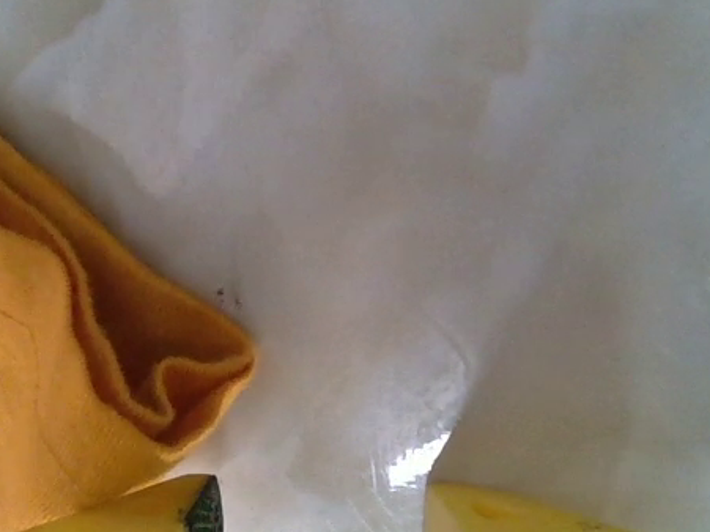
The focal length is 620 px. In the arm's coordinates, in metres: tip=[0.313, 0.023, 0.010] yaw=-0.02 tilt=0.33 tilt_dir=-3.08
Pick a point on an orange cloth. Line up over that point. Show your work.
Orange cloth: pixel (11, 373)
Going straight down, the gripper lands at: (326, 495)
Offset right in the image ~ -0.044 m
Offset up in the image ~ 0.020 m
Image right, in the arm's axes = (cos(yaw), sin(yaw)) = (cos(-0.02), sin(-0.02)) = (1.000, -0.020)
Image up, in the arm's axes = (-sin(yaw), cos(yaw)) = (0.020, 1.000)
Move = offset right * image right + offset up * image up = -0.044 * (1.000, -0.020) + 0.020 * (0.020, 1.000) = (-0.044, 0.021) m
Target = tip + move = (0.313, 0.023) + (-0.044, 0.021) = (0.269, 0.044) m
Distance to move = sqrt((-0.044)**2 + 0.021**2) = 0.049 m
Lined up before moving (within 0.02 m)? 0.049 >= 0.02, so no
